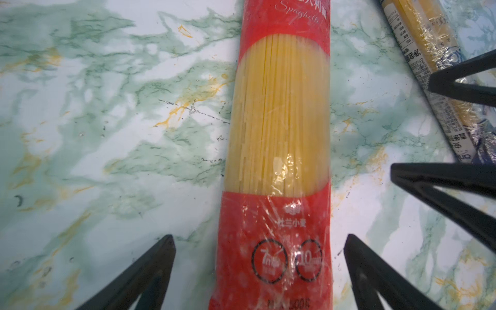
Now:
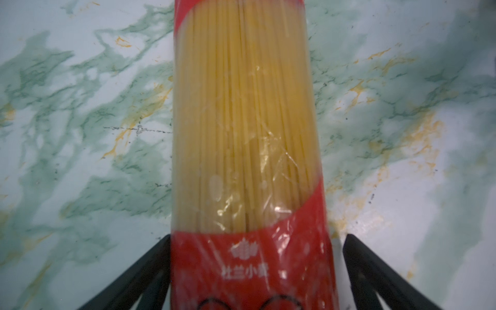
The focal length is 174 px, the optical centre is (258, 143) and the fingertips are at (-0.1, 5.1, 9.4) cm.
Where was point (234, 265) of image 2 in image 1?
[285, 217]
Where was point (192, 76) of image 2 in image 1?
[261, 84]
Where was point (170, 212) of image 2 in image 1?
[213, 183]
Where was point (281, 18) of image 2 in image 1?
[320, 64]
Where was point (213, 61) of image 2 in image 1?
[279, 80]
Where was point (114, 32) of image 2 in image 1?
[177, 20]
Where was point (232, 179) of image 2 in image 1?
[288, 162]
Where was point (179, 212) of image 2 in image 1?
[243, 179]
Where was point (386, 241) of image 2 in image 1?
[353, 223]
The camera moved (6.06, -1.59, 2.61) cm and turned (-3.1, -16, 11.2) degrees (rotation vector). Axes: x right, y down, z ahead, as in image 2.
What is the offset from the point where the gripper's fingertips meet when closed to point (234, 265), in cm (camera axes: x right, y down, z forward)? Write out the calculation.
In image 1: (285, 217)
Lens distortion: small
Corrected for the turn = (285, 217) rotated by (3.1, 16, -11.2) degrees = (352, 201)
Parallax in x = 352 - 234 = 118 px
Pixels from centre = 352 - 258 = 94 px
Depth = (focal length * move right - pixels from centre * move ahead) / parallax = (174 * 6.06 - 94 * 2.61) / 118 = (1054.44 - 245.34) / 118 = 809.1 / 118 = 6.9 cm
Right of the camera ≈ -1.0 cm
Down from the camera ≈ 4.6 cm
Offset = (right, down, depth) - fingertips = (-1.0, 4.6, 6.9) - (-0.1, 5.1, 9.4) = (-0.9, -0.5, -2.5) cm
Is that point where the fingertips would close? maybe
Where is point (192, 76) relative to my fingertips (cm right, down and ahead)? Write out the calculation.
In image 1: (261, 84)
Lens distortion: small
Corrected for the turn = (261, 84) rotated by (3.1, 16, -11.2) degrees = (298, 67)
Parallax in x = 298 - 192 = 106 px
Pixels from centre = 298 - 258 = 40 px
Depth = (focal length * move right - pixels from centre * move ahead) / parallax = (174 * 6.06 - 40 * 2.61) / 106 = (1054.44 - 104.4) / 106 = 950.04 / 106 = 9.0 cm
Right of the camera = (x - centre x) * depth / focal length = (192 - 258) * 9.0 / 174 = -3.4 cm
Down from the camera = (y - centre y) * depth / focal length = (76 - 143) * 9.0 / 174 = -3.5 cm
Offset = (right, down, depth) - fingertips = (-3.4, -3.5, 9.0) - (-0.1, 5.1, 9.4) = (-3.3, -8.6, -0.4) cm
Is that point where the fingertips would close? no
